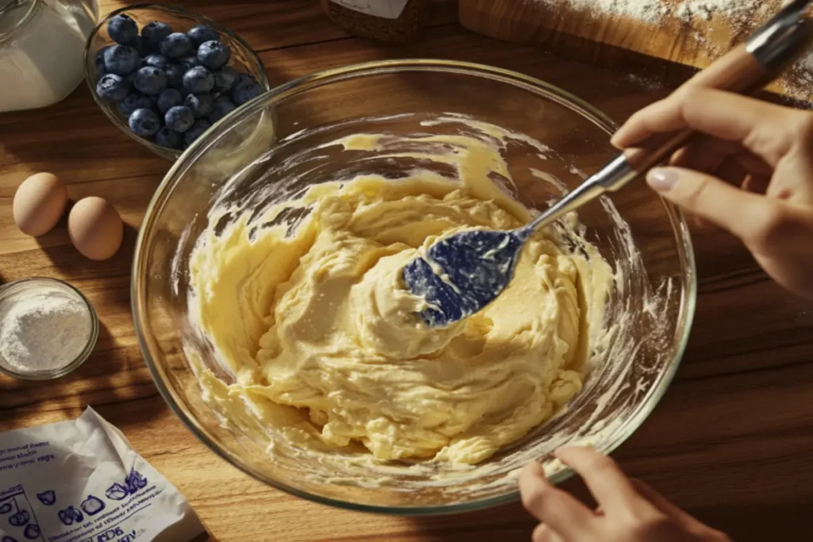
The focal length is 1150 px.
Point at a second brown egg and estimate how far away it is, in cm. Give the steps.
Location: (95, 228)
Edges: (82, 198), (107, 258)
Span in the image = √((107 − 82)² + (258 − 198)²) = 65 px
True span ≈ 4.6 cm
Depth = focal length × true span ÷ span in the image = 1150 × 4.6 ÷ 65 = 81.4 cm
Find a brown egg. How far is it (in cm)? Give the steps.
Location: (39, 203)
Edges: (25, 233), (53, 174)
Span in the image = √((53 − 25)² + (233 − 174)²) = 65 px
True span ≈ 4.7 cm
Depth = focal length × true span ÷ span in the image = 1150 × 4.7 ÷ 65 = 83.2 cm
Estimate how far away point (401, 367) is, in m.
0.751
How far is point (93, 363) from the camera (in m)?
0.818
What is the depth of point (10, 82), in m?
0.855
